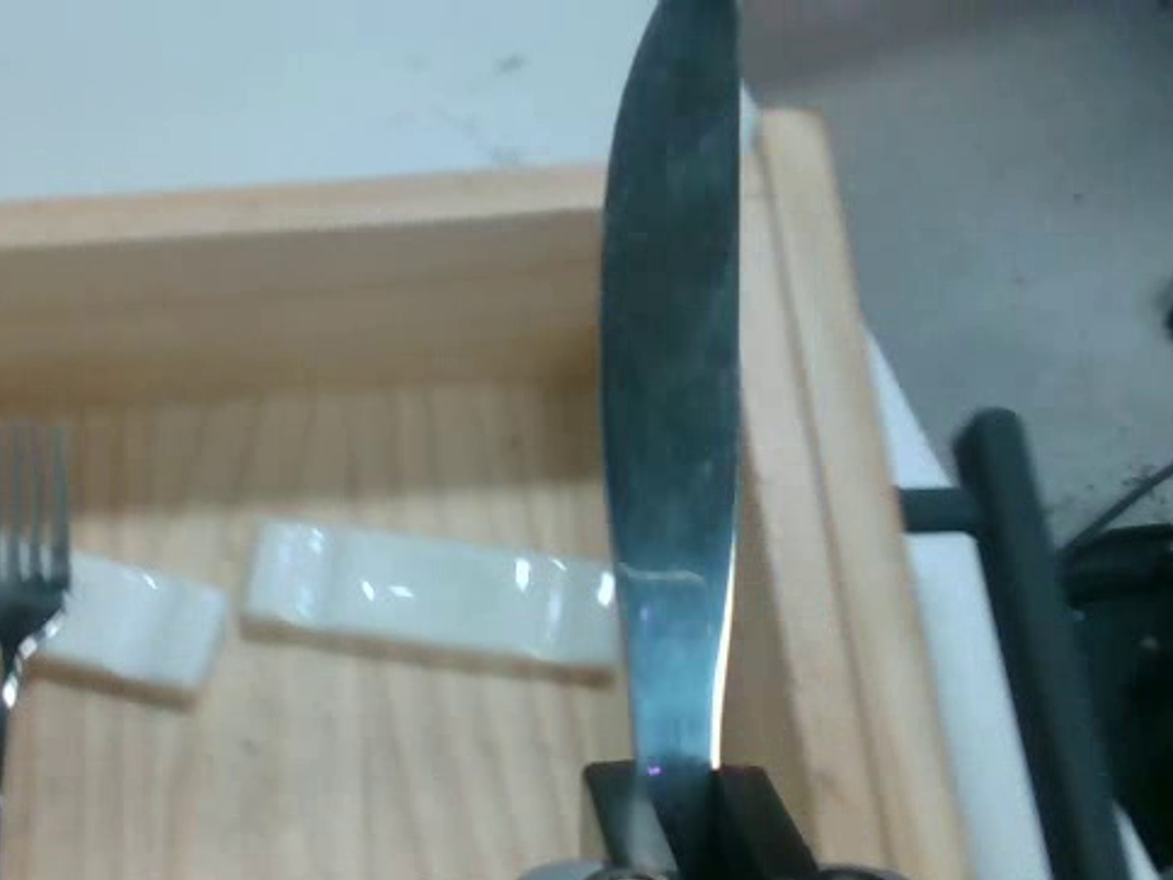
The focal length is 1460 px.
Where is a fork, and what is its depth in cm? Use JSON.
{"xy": [23, 546], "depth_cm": 45.0}
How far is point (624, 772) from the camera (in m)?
0.178
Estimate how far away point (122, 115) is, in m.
0.540
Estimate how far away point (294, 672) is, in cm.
44.7
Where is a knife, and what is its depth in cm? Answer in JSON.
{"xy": [672, 180], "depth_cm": 17.8}
